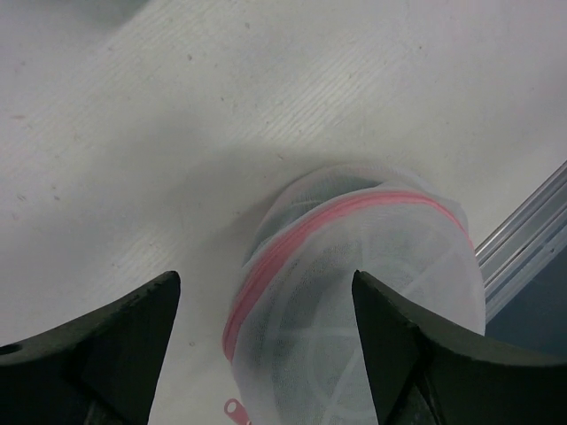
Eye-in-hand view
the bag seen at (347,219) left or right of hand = right
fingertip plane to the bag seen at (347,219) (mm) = 27
